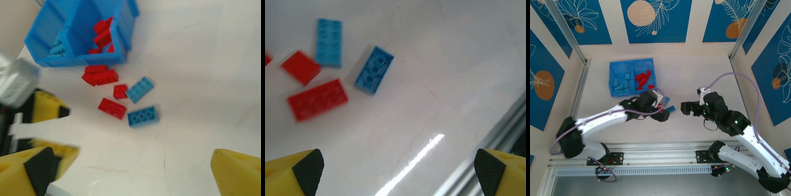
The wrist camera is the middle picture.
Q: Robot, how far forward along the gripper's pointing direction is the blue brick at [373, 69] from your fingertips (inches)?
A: 6.0
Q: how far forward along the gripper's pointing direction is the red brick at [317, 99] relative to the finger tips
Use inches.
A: 4.2
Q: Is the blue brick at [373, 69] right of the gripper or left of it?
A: left
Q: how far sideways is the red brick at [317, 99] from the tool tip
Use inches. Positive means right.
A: -3.9
